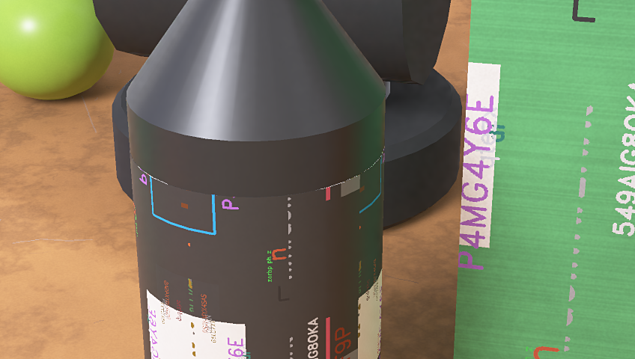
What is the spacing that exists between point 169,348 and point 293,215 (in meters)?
0.057

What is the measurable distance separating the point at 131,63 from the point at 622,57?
0.368 m

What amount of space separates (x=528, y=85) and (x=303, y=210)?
75mm

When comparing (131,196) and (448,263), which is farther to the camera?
(131,196)

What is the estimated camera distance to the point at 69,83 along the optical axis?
59.6 cm

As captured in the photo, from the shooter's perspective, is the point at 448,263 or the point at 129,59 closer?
the point at 448,263

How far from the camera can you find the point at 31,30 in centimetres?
58.1

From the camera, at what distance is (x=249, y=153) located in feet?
1.024

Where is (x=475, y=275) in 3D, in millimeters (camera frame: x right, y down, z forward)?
(46, 28, 378)

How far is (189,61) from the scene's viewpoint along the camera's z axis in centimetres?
31.9

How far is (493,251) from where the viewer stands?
373 mm

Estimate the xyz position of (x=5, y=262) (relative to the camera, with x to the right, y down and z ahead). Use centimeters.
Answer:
(-11.4, 3.1, 47.3)

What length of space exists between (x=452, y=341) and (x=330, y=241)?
110 mm

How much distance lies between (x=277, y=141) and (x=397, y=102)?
0.214 m

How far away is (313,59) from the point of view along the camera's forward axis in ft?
1.046

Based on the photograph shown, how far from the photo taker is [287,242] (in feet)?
1.062

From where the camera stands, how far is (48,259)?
1.557 feet

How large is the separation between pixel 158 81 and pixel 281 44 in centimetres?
3.3

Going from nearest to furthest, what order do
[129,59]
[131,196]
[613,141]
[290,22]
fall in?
[290,22], [613,141], [131,196], [129,59]

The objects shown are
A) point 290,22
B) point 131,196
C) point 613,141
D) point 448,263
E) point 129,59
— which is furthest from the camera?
point 129,59

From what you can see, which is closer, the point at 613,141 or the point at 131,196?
the point at 613,141

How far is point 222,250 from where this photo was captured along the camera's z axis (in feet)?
1.065

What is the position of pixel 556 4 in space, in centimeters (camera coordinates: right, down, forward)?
(6.3, -4.6, 33.8)
